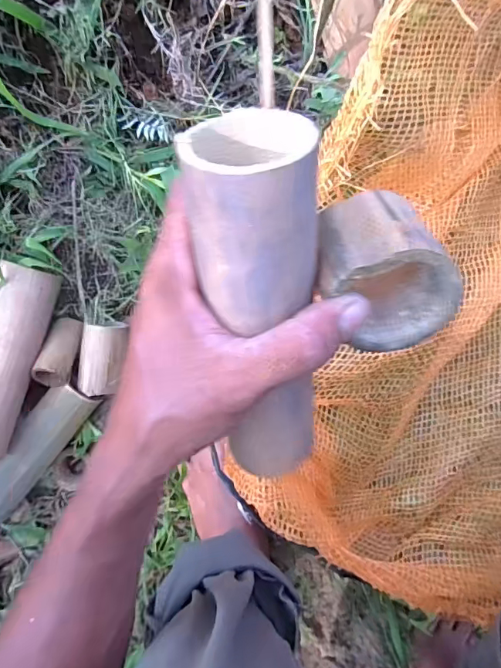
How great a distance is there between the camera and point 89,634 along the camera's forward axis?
28.7 cm

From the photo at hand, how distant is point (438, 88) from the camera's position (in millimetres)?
397

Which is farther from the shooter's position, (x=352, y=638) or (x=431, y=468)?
(x=352, y=638)

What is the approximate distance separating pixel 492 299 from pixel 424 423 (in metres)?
0.163

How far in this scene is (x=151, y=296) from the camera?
220 millimetres

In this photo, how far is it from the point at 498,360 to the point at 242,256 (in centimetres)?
43.2

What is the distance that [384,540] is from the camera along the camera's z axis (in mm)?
565

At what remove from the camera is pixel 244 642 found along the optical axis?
12.00 inches

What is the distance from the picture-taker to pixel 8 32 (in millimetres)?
416

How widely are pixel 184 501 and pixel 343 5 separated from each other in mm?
570

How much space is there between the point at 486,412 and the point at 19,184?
563mm

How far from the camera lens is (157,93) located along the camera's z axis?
458 millimetres

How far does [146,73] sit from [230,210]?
382mm

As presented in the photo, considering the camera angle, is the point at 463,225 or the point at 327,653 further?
the point at 327,653

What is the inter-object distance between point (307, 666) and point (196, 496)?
0.858 feet

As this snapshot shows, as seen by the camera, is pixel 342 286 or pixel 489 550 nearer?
pixel 342 286

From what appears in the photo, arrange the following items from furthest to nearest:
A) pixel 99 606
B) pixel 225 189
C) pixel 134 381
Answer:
pixel 99 606 > pixel 134 381 > pixel 225 189

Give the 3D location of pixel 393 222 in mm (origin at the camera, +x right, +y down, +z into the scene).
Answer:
(65, -52, 207)

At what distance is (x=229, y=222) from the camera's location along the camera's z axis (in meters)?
0.175

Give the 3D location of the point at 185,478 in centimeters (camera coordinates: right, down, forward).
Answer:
(-7.6, 16.7, 58.6)

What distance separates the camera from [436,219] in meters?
0.444

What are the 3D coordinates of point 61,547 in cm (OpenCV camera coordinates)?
(-9.9, 11.0, 26.4)

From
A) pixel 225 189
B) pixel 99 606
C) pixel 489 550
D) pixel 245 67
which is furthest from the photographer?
pixel 489 550
